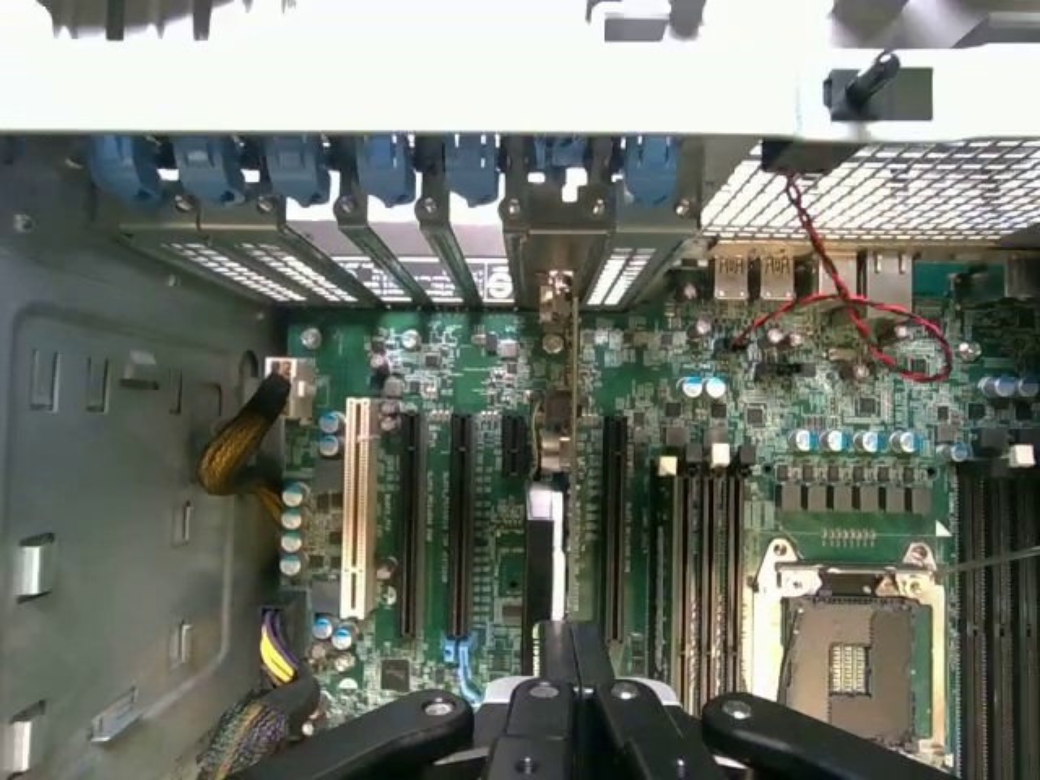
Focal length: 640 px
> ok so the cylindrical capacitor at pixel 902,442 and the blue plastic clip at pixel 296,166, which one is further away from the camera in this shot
The cylindrical capacitor.
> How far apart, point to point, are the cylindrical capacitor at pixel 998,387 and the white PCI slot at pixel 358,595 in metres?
About 0.267 meters.
